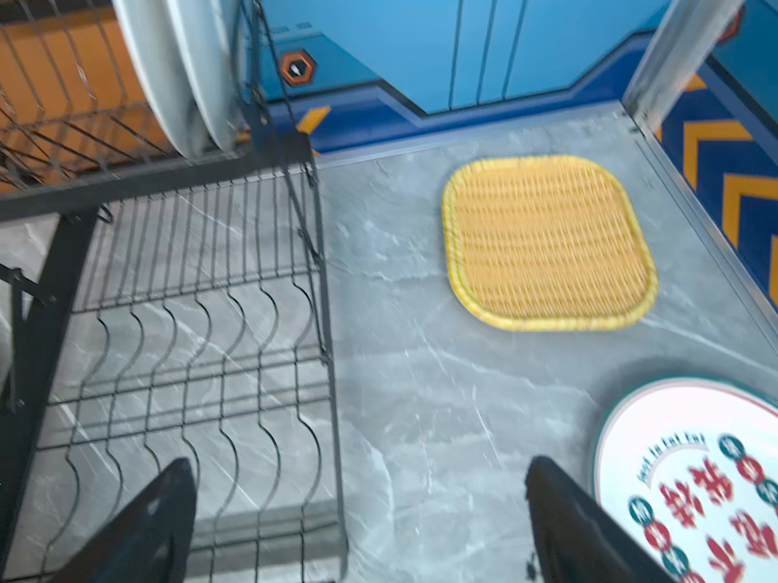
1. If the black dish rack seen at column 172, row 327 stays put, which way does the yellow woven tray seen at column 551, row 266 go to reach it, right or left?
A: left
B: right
A
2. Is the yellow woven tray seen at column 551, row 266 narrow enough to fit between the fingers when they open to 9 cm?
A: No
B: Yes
A
